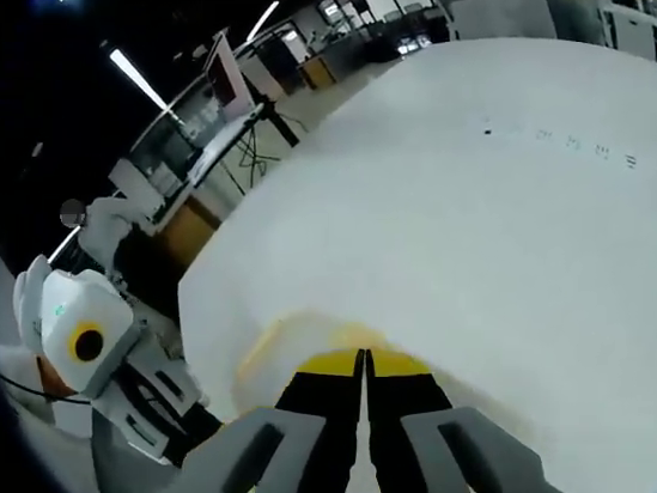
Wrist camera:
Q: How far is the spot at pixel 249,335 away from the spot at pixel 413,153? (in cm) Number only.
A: 34.4
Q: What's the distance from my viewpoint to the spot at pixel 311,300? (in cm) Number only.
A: 28.8
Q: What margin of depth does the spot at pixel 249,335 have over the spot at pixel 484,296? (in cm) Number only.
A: 13.9
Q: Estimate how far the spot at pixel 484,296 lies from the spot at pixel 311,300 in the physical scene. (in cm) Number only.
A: 18.4
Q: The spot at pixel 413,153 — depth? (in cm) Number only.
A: 33.8
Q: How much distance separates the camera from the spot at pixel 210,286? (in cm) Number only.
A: 46.9
